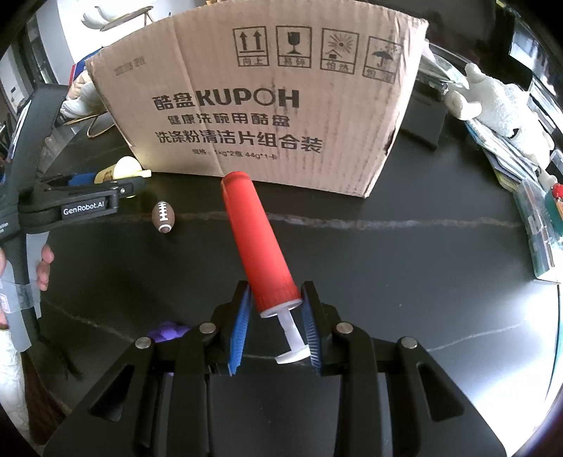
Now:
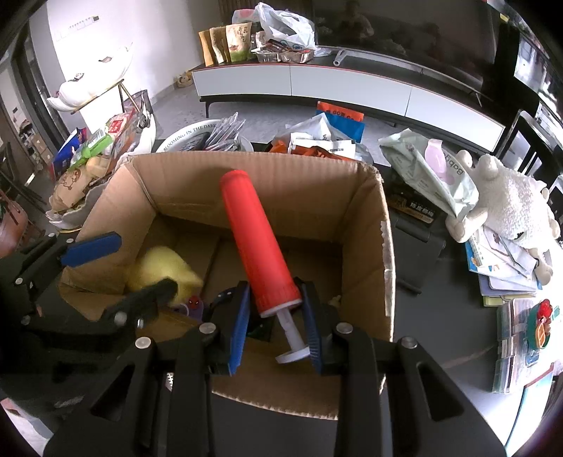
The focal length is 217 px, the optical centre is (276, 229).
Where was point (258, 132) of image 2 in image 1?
hidden
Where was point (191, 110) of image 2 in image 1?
hidden
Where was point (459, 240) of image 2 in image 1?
[460, 115]
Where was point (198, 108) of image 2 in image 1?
hidden
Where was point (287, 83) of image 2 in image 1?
hidden
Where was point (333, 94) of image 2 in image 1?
hidden
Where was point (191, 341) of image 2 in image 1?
on the gripper
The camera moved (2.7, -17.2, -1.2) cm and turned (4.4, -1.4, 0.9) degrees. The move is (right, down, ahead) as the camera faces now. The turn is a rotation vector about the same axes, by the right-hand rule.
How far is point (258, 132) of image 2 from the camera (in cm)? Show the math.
Match in image 1: hidden, so can't triangulate
Estimated depth ~ 119.2 cm
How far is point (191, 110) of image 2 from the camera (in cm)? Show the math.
Match in image 1: hidden, so can't triangulate
Estimated depth ~ 153.3 cm
